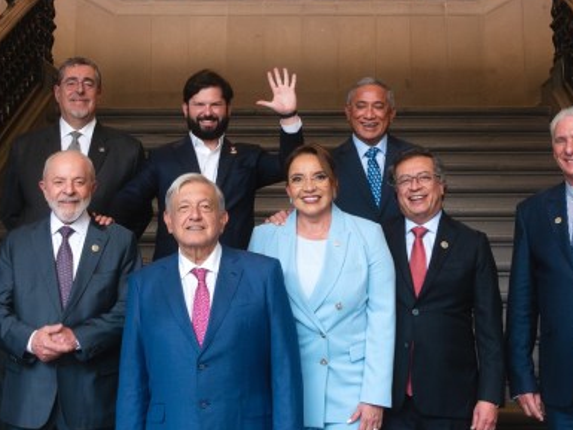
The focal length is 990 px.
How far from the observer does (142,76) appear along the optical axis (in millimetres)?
9789

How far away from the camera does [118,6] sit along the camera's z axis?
387 inches

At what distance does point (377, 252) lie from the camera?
9.57ft

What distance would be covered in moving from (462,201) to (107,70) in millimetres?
5206

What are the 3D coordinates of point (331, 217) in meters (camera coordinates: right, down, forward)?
(0.13, 0.01, 2.96)

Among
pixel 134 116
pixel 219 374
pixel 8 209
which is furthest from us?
pixel 134 116

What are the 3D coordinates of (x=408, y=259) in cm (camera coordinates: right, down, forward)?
(38, 14, 307)

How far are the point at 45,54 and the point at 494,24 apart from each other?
15.5 feet

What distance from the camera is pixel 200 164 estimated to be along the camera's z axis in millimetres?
3673

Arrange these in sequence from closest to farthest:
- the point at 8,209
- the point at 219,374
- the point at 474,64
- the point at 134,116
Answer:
the point at 219,374 → the point at 8,209 → the point at 134,116 → the point at 474,64

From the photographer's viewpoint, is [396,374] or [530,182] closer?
[396,374]

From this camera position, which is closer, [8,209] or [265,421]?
[265,421]

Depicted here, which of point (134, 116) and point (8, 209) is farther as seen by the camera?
point (134, 116)

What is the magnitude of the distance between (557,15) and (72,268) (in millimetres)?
4808

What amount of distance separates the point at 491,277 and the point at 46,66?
4529 millimetres

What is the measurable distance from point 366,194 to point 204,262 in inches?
44.7

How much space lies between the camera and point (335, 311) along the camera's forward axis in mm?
2848

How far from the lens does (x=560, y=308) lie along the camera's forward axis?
9.62 ft

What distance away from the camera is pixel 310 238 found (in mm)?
2942

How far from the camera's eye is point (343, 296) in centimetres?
285

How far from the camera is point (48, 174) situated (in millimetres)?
3047

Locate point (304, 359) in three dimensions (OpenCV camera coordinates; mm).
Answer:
(52, 419, 2853)

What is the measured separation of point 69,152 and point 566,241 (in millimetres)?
1538
